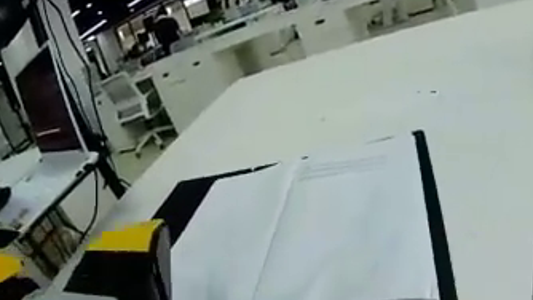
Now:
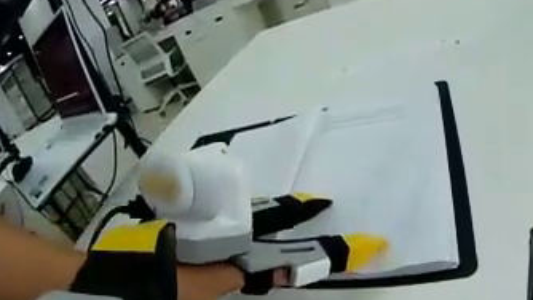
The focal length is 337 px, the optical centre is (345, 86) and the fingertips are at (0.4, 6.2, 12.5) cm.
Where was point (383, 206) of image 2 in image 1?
[364, 251]
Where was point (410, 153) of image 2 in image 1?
[389, 200]
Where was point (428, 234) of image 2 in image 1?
[409, 275]
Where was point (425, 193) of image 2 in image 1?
[404, 237]
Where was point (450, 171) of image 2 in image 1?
[428, 215]
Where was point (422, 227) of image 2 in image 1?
[403, 268]
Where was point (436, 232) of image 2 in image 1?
[417, 272]
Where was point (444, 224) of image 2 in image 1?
[424, 265]
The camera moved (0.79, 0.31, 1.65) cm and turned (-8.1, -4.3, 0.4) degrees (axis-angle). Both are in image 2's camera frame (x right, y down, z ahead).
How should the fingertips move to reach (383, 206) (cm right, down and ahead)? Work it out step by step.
Same point in image 1: (364, 251)
Lens distortion: too large to triangulate
Estimated depth: about 31.7 cm
Right of the camera: about 3.8 cm
Down from the camera: about 11.9 cm
From the fingertips = (right, down, depth) - fingertips = (3.8, 11.9, 31.7) - (0.4, 6.2, 12.5) = (3.4, 5.7, 19.2) cm
If I closed now, would that point be between the fingertips? no
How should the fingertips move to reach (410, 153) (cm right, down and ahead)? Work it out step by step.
Same point in image 1: (389, 200)
Lens distortion: small
Corrected for the turn = (389, 200) rotated by (8.1, 4.3, -0.4) degrees = (414, 150)
Parallax in x = 414 - 410 = 4 px, too small to triangulate
Estimated depth: about 37.2 cm
Right of the camera: about 7.4 cm
Down from the camera: about 7.6 cm
From the fingertips = (right, down, depth) - fingertips = (7.4, 7.6, 37.2) - (0.4, 6.2, 12.5) = (7.0, 1.4, 24.7) cm
If I closed now, would that point be between the fingertips? no
